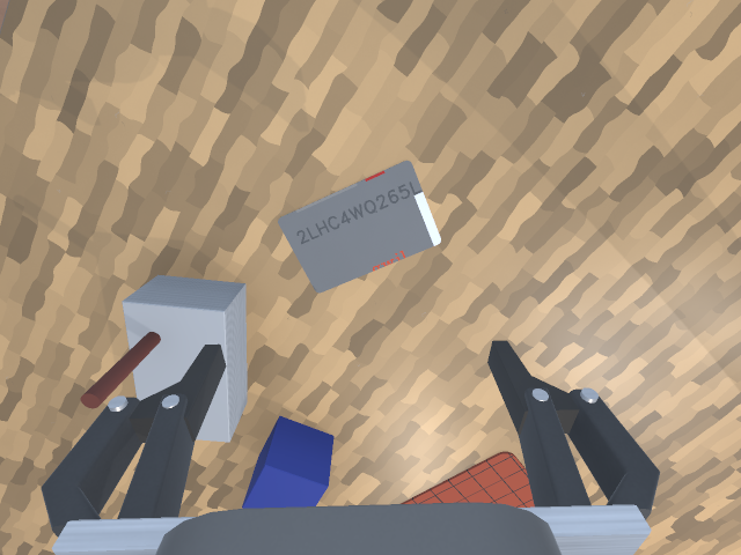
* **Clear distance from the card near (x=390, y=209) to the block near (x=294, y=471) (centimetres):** 10.7
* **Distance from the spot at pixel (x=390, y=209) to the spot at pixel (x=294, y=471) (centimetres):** 18.0
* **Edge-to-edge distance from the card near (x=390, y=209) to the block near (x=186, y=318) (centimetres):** 3.8
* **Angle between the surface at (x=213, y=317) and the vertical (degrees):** 89
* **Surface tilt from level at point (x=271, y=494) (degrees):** 0
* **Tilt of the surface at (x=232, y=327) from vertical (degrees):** 0
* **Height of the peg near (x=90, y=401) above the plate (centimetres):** 5.2
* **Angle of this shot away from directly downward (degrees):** 22
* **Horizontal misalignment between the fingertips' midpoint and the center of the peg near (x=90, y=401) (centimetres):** 12.2
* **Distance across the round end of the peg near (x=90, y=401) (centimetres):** 0.8
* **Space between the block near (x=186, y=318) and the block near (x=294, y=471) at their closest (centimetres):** 2.6
